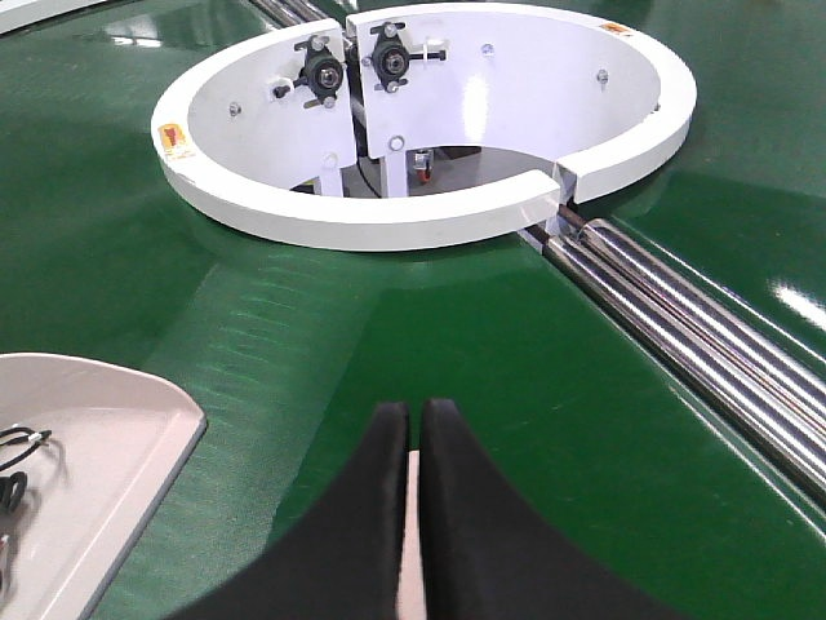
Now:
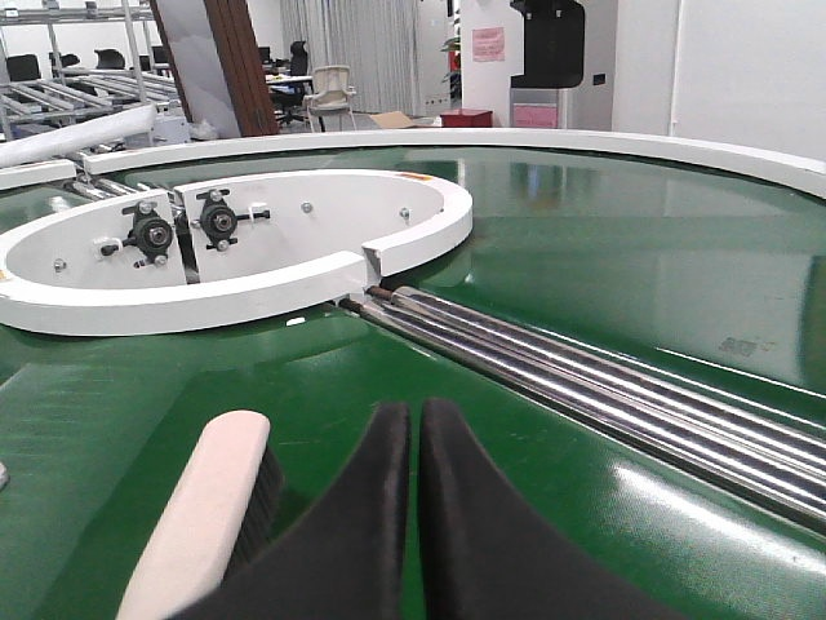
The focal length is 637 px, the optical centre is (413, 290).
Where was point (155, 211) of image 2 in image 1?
[327, 47]
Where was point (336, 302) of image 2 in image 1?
[520, 231]
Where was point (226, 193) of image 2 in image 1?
[401, 26]
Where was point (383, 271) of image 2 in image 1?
[578, 197]
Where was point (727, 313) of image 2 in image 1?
out of view
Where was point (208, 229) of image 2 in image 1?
[379, 69]
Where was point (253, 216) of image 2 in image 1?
[427, 56]
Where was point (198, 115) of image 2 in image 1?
out of view
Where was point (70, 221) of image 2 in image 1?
[244, 60]
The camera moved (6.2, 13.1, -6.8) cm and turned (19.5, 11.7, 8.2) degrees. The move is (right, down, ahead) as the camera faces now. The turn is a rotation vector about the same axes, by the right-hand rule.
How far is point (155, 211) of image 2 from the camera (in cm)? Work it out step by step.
Same point in image 1: (327, 47)
Lens distortion: small
Without the rotation = (327, 47) rotated by (-19.5, -11.7, -8.2) degrees = (180, 292)
Disparity in y = 292 − 211 = 81 px
Pixels from centre = 292 − 290 = 2 px
Depth = (focal length × move down − pixels from centre × move ahead) / disparity = (637 × 13.1 − 2 × (-6.8)) / 81 = (8344.7 − (-13.6)) / 81 = 8358.3 / 81 = 103.2 cm
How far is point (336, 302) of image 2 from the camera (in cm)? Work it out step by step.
Same point in image 1: (520, 231)
Lens distortion: small
Without the rotation = (520, 231) rotated by (-19.5, -11.7, -8.2) degrees = (395, 445)
Disparity in y = 445 − 302 = 143 px
Pixels from centre = 445 − 290 = 155 px
Depth = (focal length × move down − pixels from centre × move ahead) / disparity = (637 × 13.1 − 155 × (-6.8)) / 143 = (8344.7 − (-1054)) / 143 = 9398.7 / 143 = 65.7 cm
